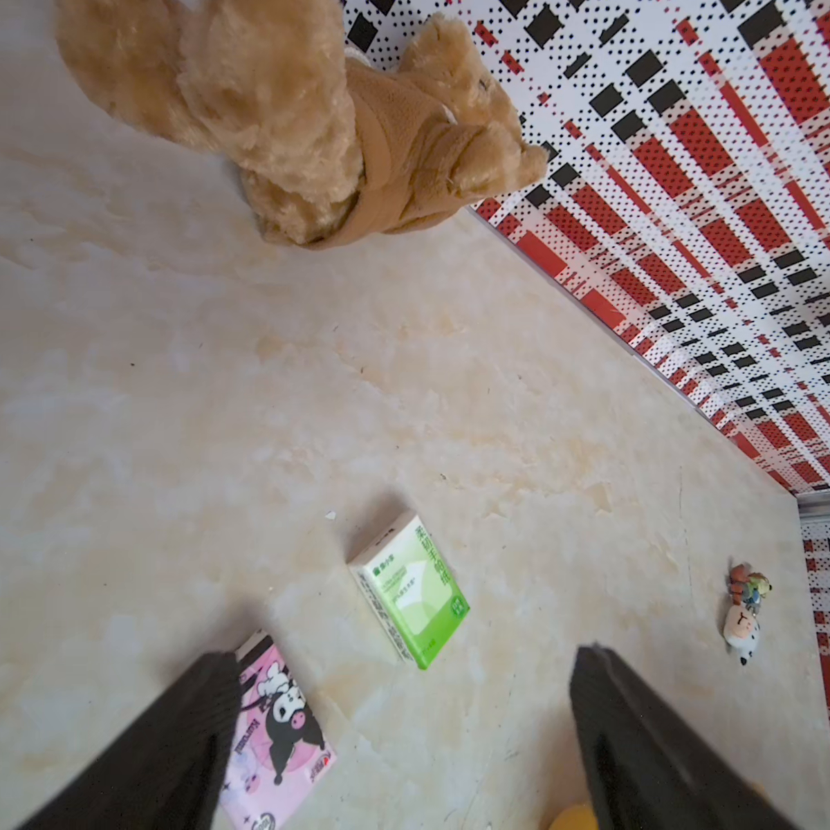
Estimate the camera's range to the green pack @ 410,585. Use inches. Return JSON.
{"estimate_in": 11.4}
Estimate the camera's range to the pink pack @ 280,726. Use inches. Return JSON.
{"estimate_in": 9.1}
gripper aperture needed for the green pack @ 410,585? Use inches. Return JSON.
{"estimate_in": 2.2}
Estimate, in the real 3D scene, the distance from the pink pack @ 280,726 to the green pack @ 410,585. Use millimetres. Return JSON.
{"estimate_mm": 99}
